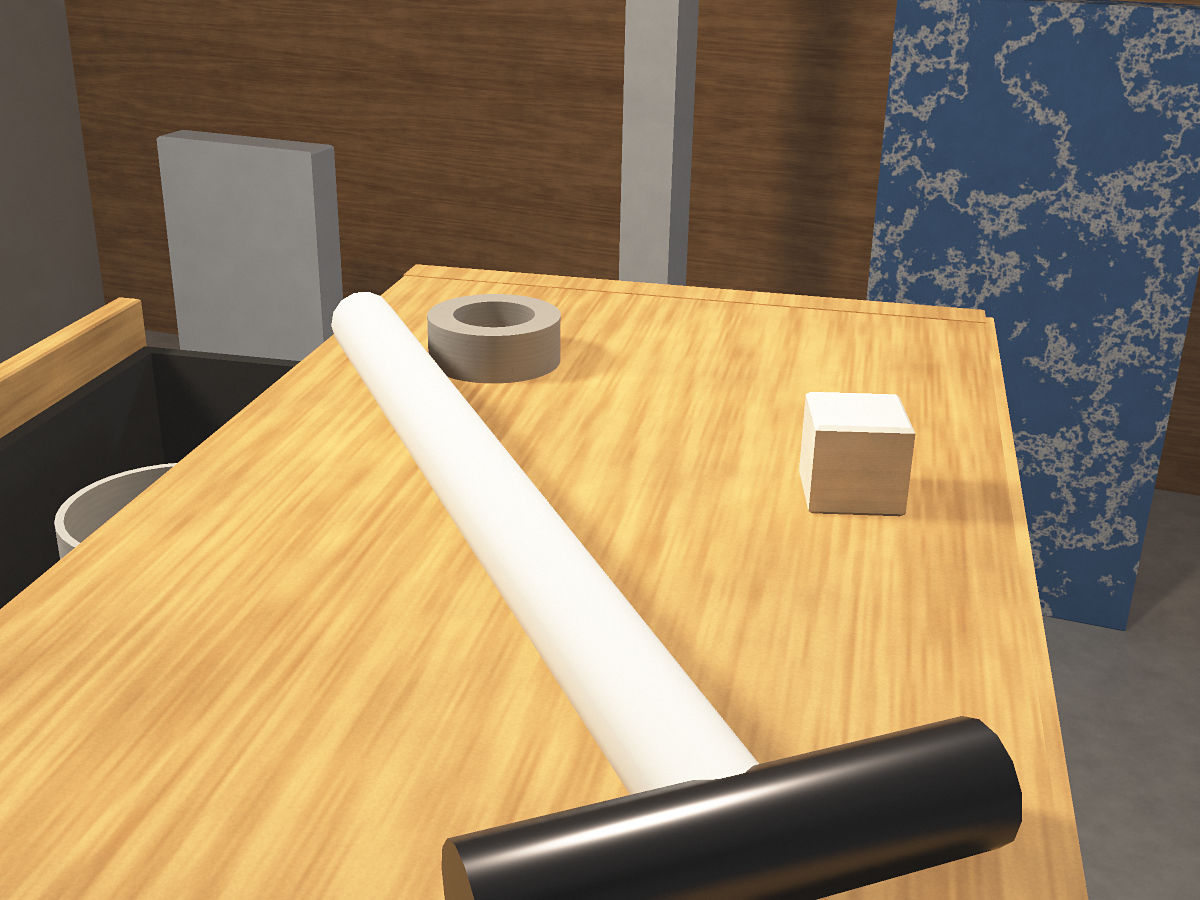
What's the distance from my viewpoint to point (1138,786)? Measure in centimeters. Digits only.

234.4

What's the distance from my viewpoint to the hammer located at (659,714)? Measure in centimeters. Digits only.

27.8

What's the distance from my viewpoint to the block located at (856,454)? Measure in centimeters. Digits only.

41.0

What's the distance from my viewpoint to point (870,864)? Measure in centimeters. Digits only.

25.6

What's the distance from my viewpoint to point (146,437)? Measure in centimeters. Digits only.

66.9

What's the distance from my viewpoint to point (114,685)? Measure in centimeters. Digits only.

32.8

